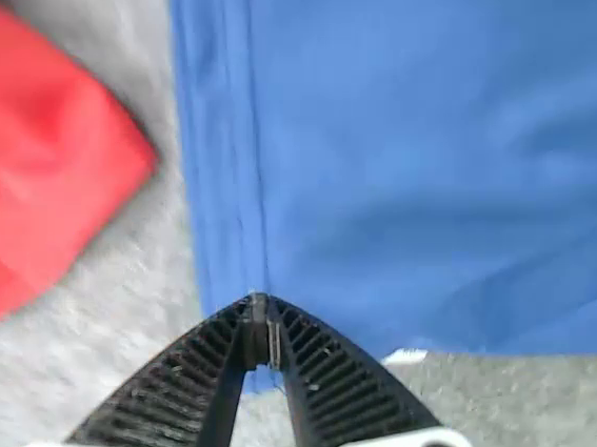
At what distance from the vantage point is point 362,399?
8.8 centimetres

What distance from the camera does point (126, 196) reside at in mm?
145

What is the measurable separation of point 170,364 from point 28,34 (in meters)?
0.108

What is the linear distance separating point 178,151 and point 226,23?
0.042 meters

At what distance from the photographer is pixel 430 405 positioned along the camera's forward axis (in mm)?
175

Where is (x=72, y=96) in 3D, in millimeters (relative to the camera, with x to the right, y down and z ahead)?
(-64, -36, 137)

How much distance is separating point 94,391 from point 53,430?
0.024m

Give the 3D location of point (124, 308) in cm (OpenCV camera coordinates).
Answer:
(-6.1, 3.0, 16.6)

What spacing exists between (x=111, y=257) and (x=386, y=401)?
11.1 cm

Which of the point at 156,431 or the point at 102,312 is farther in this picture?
the point at 102,312

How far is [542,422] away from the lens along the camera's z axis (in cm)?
17.7

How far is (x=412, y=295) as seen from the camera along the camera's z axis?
0.163m

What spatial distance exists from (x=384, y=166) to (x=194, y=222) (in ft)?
0.217

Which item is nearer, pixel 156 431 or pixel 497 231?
pixel 156 431

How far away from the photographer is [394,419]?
83mm

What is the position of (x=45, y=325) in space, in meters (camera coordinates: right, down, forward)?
(-0.088, 0.036, 0.167)

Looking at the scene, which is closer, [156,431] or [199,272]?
[156,431]

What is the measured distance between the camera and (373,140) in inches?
6.09

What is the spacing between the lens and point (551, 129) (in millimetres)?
154

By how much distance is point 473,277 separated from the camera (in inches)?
6.39

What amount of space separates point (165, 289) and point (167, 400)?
81mm
